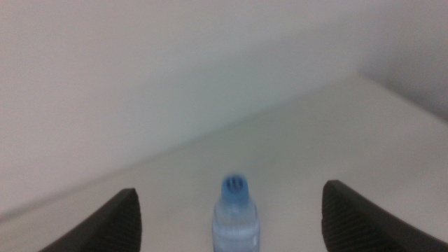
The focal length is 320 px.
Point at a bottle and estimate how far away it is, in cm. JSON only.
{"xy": [235, 225], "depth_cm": 37.5}
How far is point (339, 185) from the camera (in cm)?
10.9
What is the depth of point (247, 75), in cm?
63.8
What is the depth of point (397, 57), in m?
0.886
